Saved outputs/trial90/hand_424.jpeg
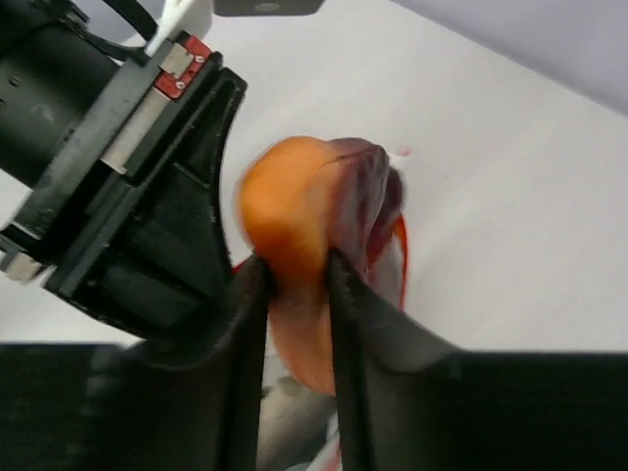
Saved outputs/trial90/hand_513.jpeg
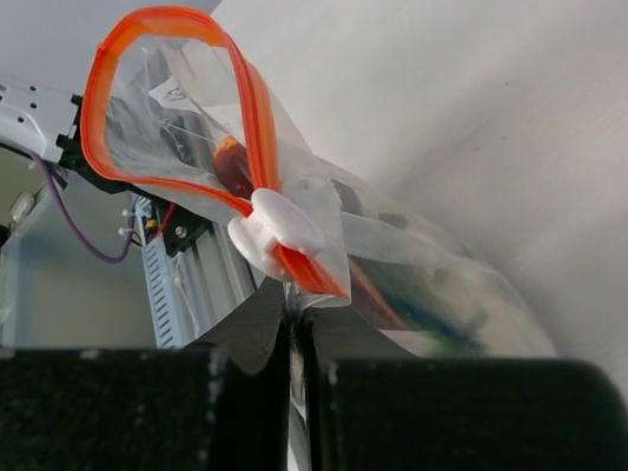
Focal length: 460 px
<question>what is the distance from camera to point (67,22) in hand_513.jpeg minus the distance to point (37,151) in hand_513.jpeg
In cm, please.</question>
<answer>22.6</answer>
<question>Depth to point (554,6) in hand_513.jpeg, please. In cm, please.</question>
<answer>34.9</answer>
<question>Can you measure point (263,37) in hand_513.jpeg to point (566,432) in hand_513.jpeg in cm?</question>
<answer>61.5</answer>
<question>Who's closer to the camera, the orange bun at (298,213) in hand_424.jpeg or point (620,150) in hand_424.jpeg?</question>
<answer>orange bun at (298,213) in hand_424.jpeg</answer>
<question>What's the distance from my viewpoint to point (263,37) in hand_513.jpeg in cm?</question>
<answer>58.3</answer>
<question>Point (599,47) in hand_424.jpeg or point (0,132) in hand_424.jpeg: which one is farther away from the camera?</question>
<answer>point (599,47) in hand_424.jpeg</answer>
